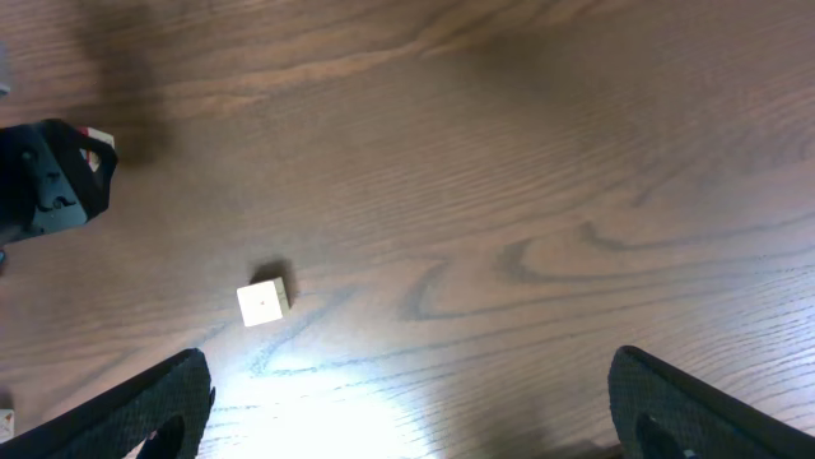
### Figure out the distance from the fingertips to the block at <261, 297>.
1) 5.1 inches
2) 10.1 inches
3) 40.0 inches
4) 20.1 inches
2

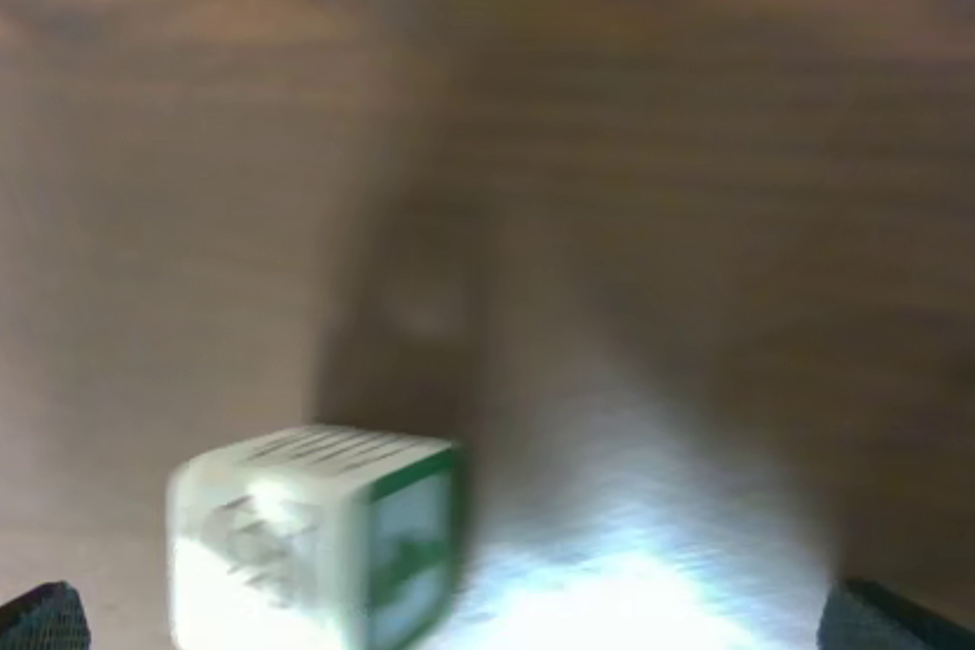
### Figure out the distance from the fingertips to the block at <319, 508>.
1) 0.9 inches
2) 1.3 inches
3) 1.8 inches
1

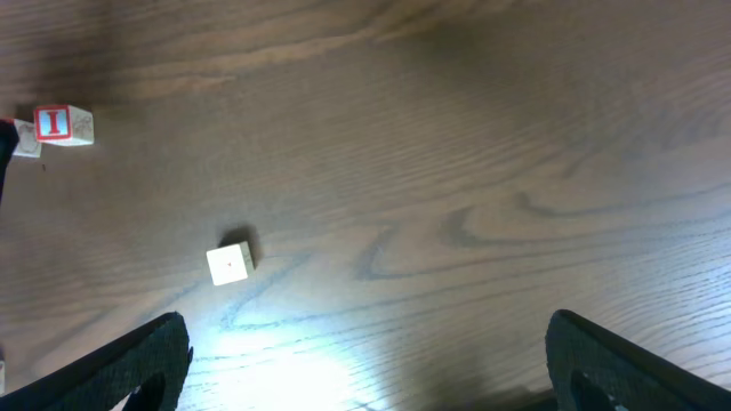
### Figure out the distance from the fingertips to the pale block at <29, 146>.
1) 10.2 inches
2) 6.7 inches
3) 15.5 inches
3

